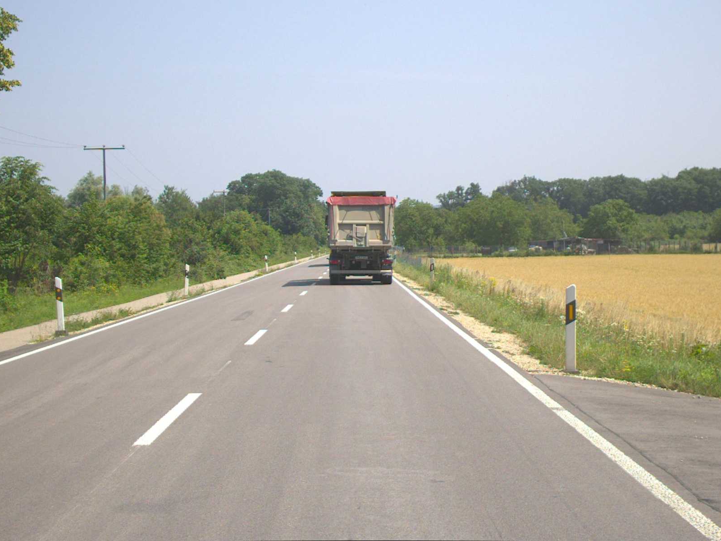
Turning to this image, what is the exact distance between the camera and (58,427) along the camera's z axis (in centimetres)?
1313

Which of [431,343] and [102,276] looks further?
[102,276]

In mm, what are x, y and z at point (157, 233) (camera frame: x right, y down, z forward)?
(-9446, -1713, 71855)

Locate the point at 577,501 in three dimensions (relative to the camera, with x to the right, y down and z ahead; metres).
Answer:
(1.30, 1.38, 9.27)

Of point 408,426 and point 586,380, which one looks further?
point 586,380

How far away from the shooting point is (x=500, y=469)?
1047 cm

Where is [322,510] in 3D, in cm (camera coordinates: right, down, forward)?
(-21, 135, 873)

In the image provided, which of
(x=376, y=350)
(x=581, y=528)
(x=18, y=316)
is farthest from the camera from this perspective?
(x=18, y=316)

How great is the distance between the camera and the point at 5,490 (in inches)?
386

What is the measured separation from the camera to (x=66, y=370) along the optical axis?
64.6 feet

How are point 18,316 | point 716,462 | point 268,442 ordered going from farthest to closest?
point 18,316 > point 268,442 > point 716,462

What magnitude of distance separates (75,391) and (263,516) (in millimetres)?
8290

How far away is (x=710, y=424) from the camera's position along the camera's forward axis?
13309 millimetres

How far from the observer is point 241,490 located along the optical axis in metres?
9.49

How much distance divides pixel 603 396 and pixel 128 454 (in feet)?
19.4

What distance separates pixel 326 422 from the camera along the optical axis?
1308 centimetres

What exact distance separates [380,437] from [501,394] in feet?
12.4

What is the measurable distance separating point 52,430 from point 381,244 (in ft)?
149

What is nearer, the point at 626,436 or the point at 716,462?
the point at 716,462

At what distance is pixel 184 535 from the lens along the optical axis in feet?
26.6

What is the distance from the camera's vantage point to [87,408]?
1478cm

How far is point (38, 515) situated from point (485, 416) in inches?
224

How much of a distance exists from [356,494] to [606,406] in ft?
18.3
